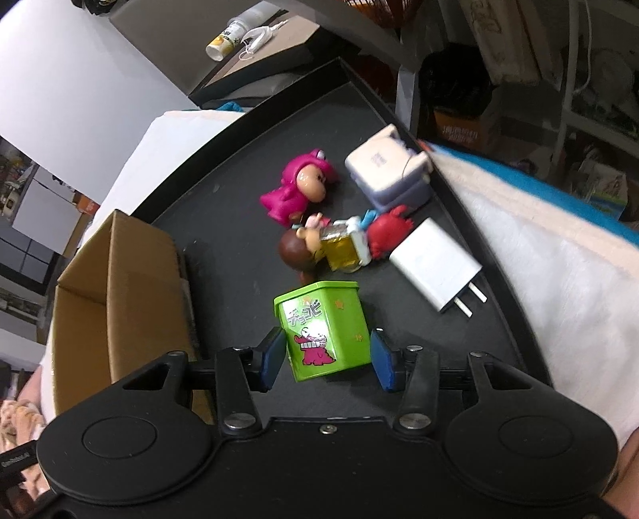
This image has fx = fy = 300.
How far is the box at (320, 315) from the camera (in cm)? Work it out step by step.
Real size ≈ 4.3 cm
Edge pixels: (312, 284), (335, 372)
Size in pixels = √((335 − 312)² + (372 − 284)²) = 91 px
Distance from the camera = focal length × real size / size in pixels = 300 × 4.3 / 91 = 14.2 cm
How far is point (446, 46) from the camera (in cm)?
51.4
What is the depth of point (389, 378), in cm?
9.6
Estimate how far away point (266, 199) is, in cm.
23.2
